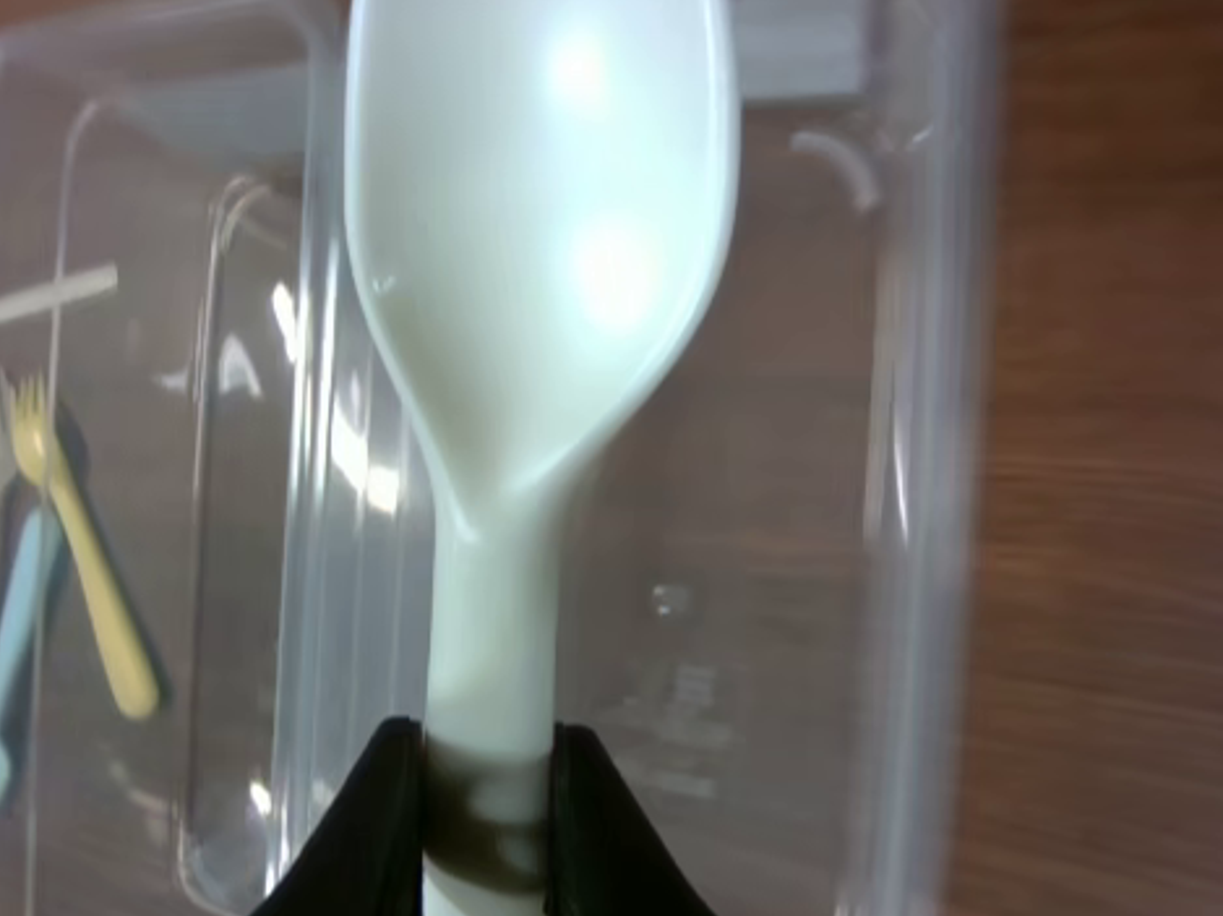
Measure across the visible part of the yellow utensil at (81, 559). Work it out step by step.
Physical size ≈ 15.6 cm
Opposite edges: (18, 392), (142, 716)
Size in the image = sqrt((142 - 18)^2 + (716 - 392)^2) = 347 px
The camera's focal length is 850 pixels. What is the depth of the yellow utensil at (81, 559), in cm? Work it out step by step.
Distance from the camera = focal length * physical size / size in the image = 850 * 15.6 / 347 = 38.2 cm
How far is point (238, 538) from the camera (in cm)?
33.0
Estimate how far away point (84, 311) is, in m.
0.366
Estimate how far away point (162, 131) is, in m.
0.289
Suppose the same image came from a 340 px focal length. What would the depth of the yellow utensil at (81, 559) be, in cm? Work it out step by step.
Distance from the camera = focal length * physical size / size in the image = 340 * 15.6 / 347 = 15.3 cm
